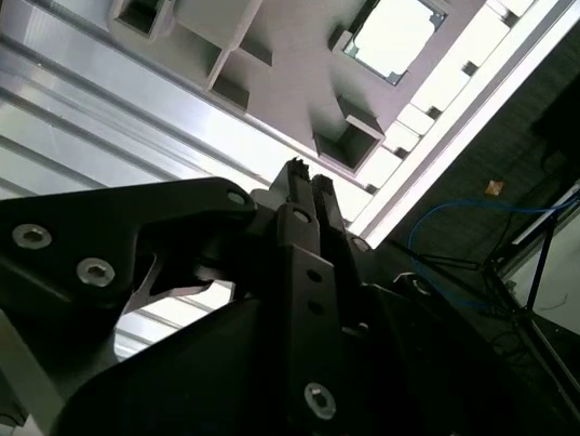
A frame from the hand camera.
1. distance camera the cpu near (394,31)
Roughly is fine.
about 29 cm
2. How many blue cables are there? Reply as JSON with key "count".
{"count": 1}
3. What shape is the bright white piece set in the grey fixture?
Roughly square
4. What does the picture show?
A black robot gripper is seen over a grey fixture with raised compartments on a slotted metal surface, with a dark floor to the right.
